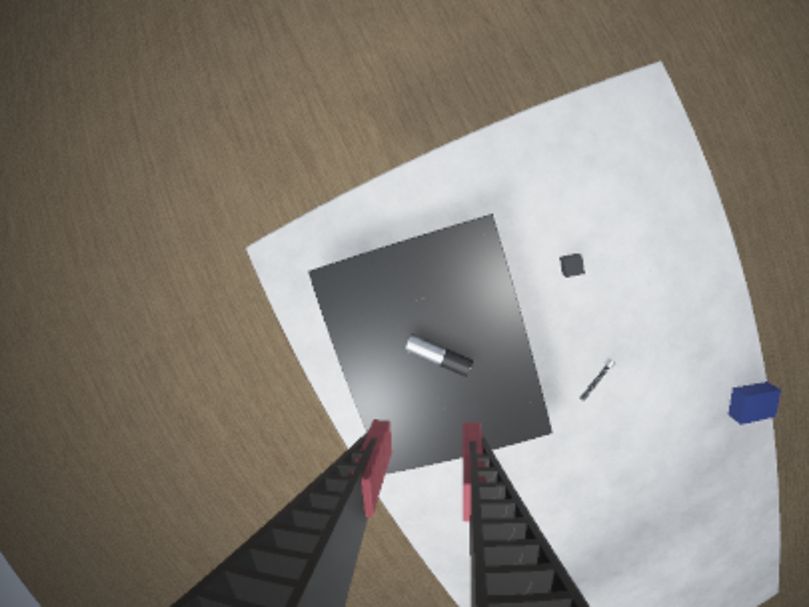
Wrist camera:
fingers-to-cube at 572,264 vertical offset, gripper frame	0.043 m up
the bolt distance (gripper tips)	0.342 m
lateral gap from the gripper to the cube at 572,264	0.127 m to the right
TCP aim correction toward the surface at 556,444	0.127 m to the right, 0.176 m down
the surface at 580,400 lateral displacement from the gripper axis	0.151 m to the right
fingertips to the battery	0.237 m
EE-frame vertical error the surface at 562,232	0.075 m up
